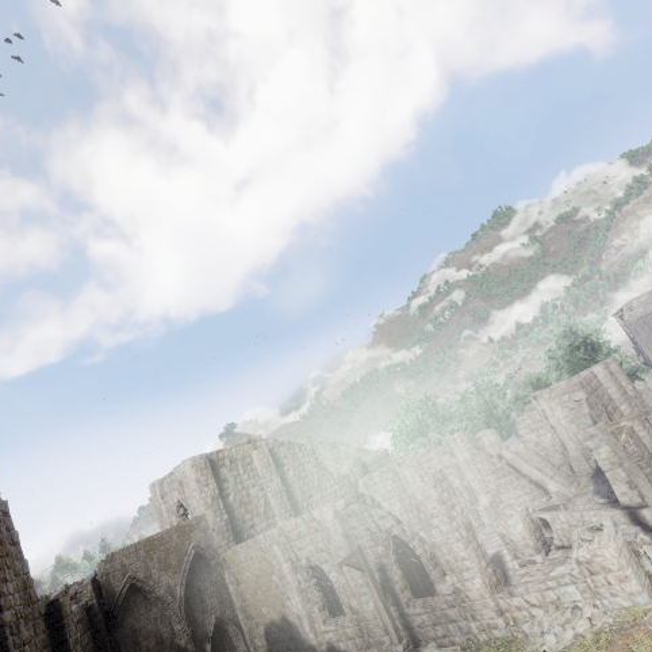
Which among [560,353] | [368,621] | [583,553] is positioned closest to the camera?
[583,553]

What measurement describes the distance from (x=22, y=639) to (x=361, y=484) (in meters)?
27.8

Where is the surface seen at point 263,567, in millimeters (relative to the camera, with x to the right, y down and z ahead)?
(-3471, 13212, 23451)

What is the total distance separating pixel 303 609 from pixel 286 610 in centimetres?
176

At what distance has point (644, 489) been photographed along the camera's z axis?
45.5 ft

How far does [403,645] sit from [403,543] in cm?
619

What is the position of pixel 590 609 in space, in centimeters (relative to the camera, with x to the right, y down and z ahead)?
(803, 869, 1345)

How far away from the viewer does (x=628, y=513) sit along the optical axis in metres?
17.4

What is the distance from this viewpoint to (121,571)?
2109 centimetres

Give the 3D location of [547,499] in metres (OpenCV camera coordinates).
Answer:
(12.89, 10.26, 25.74)

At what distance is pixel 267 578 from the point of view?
76.3ft

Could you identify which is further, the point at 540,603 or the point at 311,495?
the point at 311,495

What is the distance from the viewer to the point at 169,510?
1153 inches

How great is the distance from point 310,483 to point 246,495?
5.96 metres

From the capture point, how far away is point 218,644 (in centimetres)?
2304

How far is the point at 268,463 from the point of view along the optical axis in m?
31.1

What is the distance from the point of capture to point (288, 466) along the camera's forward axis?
32707 mm

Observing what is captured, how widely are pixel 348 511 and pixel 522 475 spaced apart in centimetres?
1480

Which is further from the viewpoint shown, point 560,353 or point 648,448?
point 560,353

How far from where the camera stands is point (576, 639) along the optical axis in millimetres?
13009

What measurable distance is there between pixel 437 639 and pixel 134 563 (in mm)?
14857

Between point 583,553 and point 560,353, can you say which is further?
point 560,353

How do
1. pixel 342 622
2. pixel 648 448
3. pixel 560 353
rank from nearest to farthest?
pixel 342 622 < pixel 648 448 < pixel 560 353
